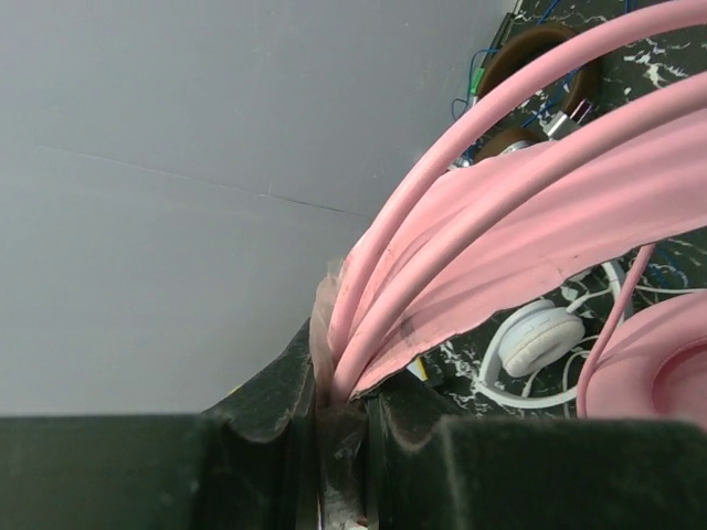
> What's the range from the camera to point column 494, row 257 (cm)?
Estimated at 9.3 centimeters.
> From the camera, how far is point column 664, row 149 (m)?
0.091 meters or so.
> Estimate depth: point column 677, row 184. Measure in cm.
About 8.8 centimeters from the camera.
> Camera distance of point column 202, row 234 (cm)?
I'd say 61.8 centimeters.
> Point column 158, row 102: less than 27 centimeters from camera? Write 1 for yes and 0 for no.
0
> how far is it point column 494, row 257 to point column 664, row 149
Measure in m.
approx 0.038 meters
